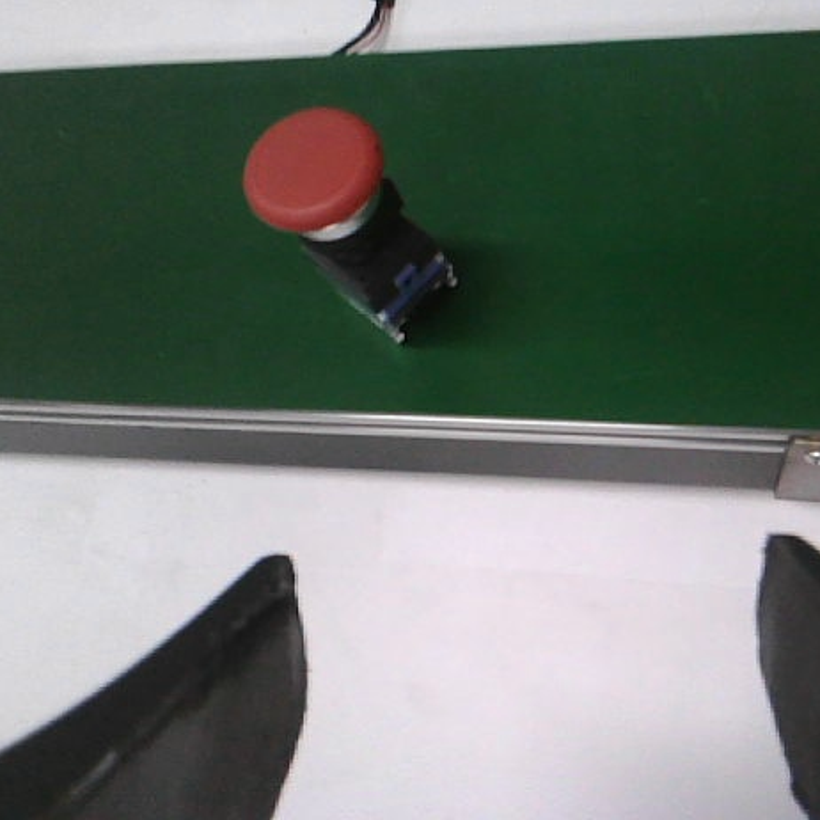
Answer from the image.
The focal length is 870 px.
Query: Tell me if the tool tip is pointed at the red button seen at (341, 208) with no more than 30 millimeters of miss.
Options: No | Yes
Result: No
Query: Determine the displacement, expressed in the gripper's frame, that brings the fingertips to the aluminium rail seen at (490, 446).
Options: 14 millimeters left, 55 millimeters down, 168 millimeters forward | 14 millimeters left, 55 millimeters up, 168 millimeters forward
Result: 14 millimeters left, 55 millimeters down, 168 millimeters forward
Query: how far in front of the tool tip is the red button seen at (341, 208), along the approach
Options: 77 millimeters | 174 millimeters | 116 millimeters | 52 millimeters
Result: 116 millimeters
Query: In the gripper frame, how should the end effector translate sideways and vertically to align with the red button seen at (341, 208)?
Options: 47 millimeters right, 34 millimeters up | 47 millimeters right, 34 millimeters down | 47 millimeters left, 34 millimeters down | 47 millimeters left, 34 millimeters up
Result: 47 millimeters left, 34 millimeters up
